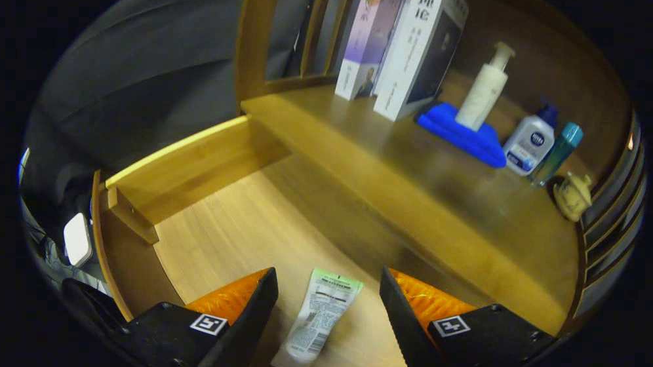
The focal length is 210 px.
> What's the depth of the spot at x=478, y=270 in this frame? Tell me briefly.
The distance between the lens and the spot at x=478, y=270 is 11.2 cm.
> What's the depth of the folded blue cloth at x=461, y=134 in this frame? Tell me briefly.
The distance between the lens and the folded blue cloth at x=461, y=134 is 22.4 cm.
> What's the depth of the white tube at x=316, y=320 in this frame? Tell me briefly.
The distance between the lens and the white tube at x=316, y=320 is 16.8 cm.
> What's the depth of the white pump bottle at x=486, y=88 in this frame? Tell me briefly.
The distance between the lens and the white pump bottle at x=486, y=88 is 21.0 cm.
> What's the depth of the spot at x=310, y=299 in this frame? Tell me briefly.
The distance between the lens and the spot at x=310, y=299 is 18.4 cm.
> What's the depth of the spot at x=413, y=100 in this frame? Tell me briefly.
The distance between the lens and the spot at x=413, y=100 is 24.2 cm.
